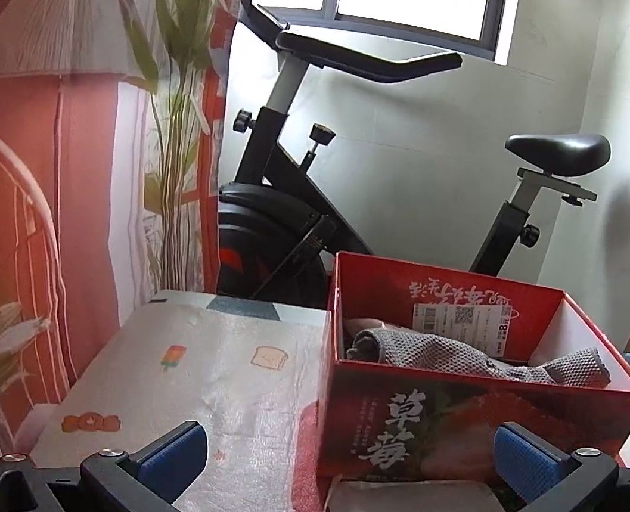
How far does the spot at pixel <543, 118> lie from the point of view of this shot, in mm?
1121mm

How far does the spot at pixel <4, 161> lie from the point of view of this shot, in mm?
281mm

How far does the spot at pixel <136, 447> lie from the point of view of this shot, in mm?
361mm

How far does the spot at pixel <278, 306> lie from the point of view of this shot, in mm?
661mm

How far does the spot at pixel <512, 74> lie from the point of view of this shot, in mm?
1096mm

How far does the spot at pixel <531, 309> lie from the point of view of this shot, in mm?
529mm

